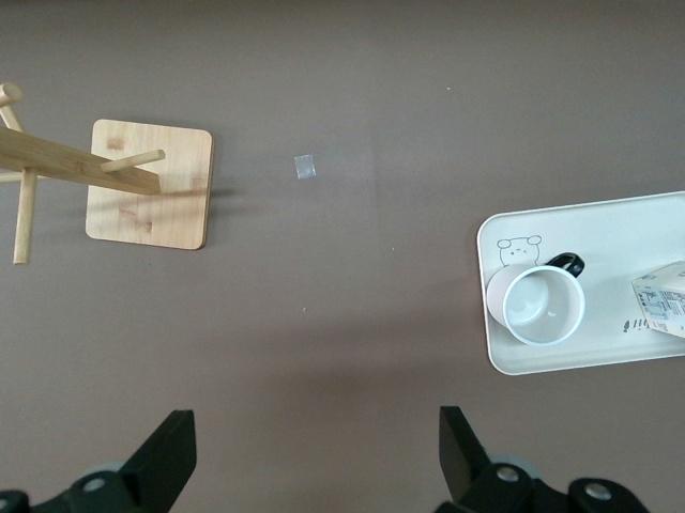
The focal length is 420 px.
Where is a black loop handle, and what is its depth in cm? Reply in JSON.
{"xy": [569, 262], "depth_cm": 53.7}
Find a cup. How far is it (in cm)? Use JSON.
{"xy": [536, 301], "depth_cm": 56.2}
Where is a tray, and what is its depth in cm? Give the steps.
Location: (628, 237)
Edges: (578, 204), (597, 364)
Apparent span = √((597 - 578)² + (364 - 204)²) = 161 px
True span ≈ 22.1 cm
Distance = focal length × true span / apparent span = 420 × 22.1 / 161 = 57.7 cm
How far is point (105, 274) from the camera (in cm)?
57.0
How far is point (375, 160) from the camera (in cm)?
55.5
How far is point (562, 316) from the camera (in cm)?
53.1
